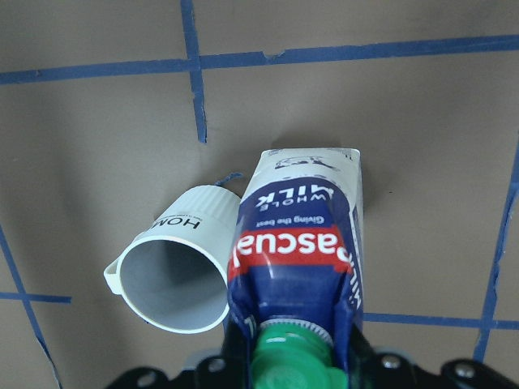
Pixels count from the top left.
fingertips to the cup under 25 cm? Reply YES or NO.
YES
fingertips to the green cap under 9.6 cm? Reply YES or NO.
YES
